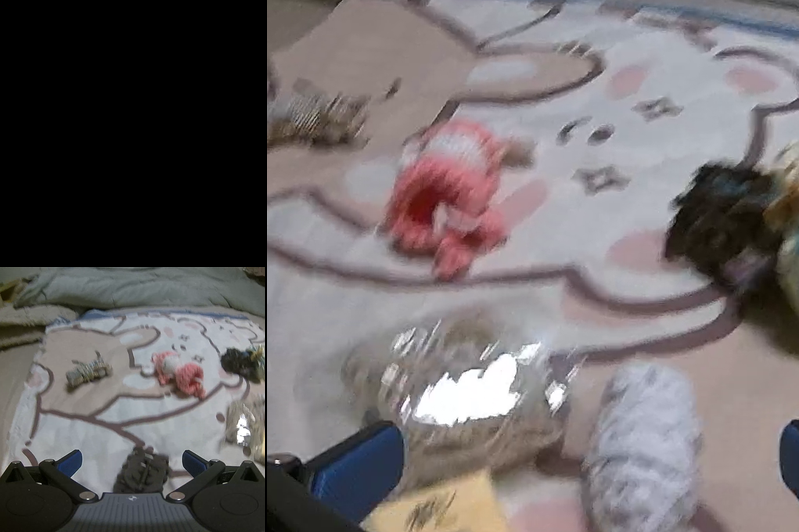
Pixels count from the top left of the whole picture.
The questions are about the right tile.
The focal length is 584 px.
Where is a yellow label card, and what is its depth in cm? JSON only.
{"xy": [447, 529], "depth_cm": 20.1}
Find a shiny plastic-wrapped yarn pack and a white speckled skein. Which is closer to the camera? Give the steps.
Shiny plastic-wrapped yarn pack: at (460, 396), depth ≈ 24.0 cm
White speckled skein: at (647, 482), depth ≈ 20.2 cm
Compare the depths: 20.2 < 24.0
Closer to the camera: white speckled skein
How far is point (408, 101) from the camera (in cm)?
48.7
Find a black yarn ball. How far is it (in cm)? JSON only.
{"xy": [729, 224], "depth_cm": 30.1}
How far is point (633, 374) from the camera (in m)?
0.236
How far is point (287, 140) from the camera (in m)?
0.451
